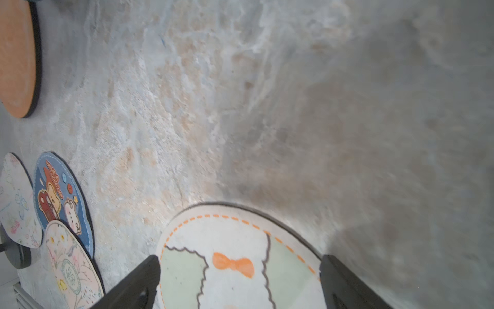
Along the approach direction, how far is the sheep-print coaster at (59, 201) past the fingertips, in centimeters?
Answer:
It's 14.7 centimeters.
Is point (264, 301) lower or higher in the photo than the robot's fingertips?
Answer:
Point (264, 301) is lower in the photo.
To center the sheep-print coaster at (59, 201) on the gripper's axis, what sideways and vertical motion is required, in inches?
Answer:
In gripper coordinates, pointing the fingers straight at the sheep-print coaster at (59, 201) calls for a shift of 11.1 inches left and 3.2 inches down.
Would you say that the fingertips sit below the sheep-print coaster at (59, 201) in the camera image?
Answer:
Yes.
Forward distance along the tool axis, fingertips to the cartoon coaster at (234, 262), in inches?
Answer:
About 0.9 inches, forward only.
